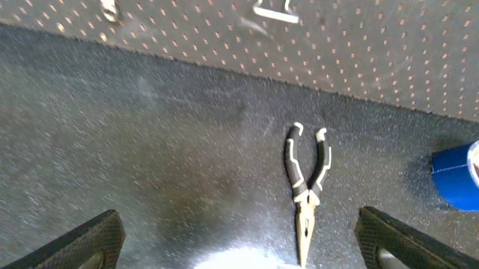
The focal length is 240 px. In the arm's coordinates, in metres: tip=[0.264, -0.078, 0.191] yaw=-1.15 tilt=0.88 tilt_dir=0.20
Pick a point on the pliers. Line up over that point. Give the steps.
Pliers: pixel (302, 199)
Spot straight below the gripper: (201, 228)
Error right in the picture ≈ 0.118 m
Error up in the picture ≈ 0.037 m
Picture right, in the arm's axes = (cos(yaw), sin(yaw)) = (cos(-1.15), sin(-1.15)) = (0.408, -0.913)
Picture up, in the arm's axes = (-sin(yaw), cos(yaw)) = (0.913, 0.408)
Move = error right * picture right + error up * picture up = 0.118 * (0.408, -0.913) + 0.037 * (0.913, 0.408) = (0.082, -0.093) m
Goal = tip + move = (0.264, -0.078) + (0.082, -0.093) = (0.346, -0.171) m
Distance to move = sqrt(0.082^2 + (-0.093)^2) = 0.124 m
Lined up to begin with (within 0.02 m)? 0.124 >= 0.02, so no
